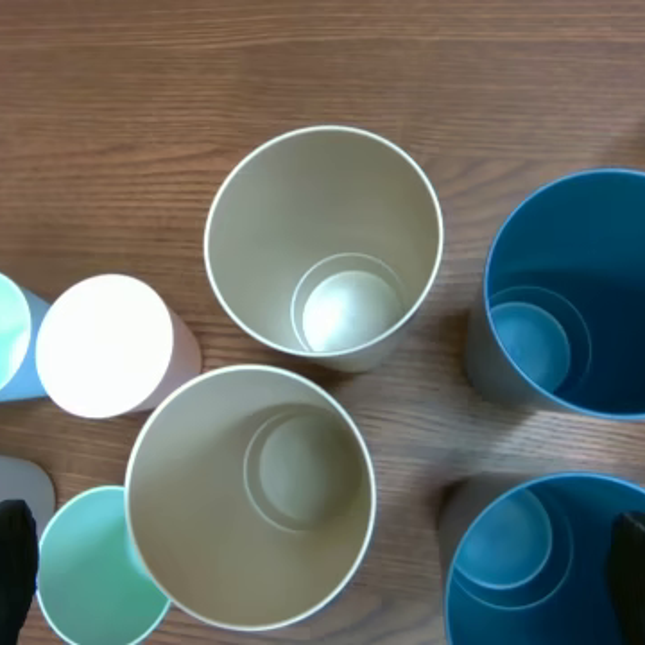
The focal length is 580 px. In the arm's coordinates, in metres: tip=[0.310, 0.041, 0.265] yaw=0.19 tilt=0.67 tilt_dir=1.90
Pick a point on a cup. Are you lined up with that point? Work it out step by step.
Cup: pixel (326, 221)
Spot straight below the gripper: (370, 467)
Gap right in the picture: about -0.020 m
Gap up in the picture: about 0.131 m
Picture right, in the arm's axes = (cos(yaw), sin(yaw)) = (cos(0.19), sin(0.19)) = (0.982, 0.189)
Picture up, in the arm's axes = (-sin(yaw), cos(yaw)) = (-0.189, 0.982)
Move = gap right * picture right + gap up * picture up = -0.020 * (0.982, 0.189) + 0.131 * (-0.189, 0.982) = (-0.044, 0.125) m
Target = tip + move = (0.310, 0.041) + (-0.044, 0.125) = (0.266, 0.166) m
Length of the move = sqrt((-0.044)^2 + 0.125^2) = 0.133 m
Lined up (within 0.02 m)? 0.133 >= 0.02, so no
